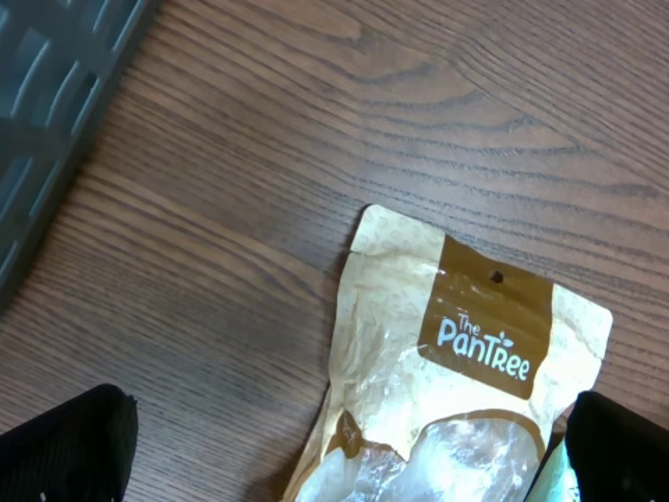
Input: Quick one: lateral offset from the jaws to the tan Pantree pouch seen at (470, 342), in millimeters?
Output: Right 60mm.
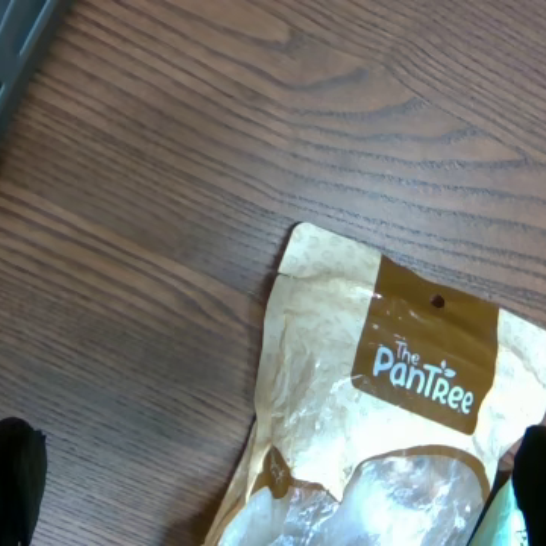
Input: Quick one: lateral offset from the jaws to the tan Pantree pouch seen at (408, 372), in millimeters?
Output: Right 60mm.
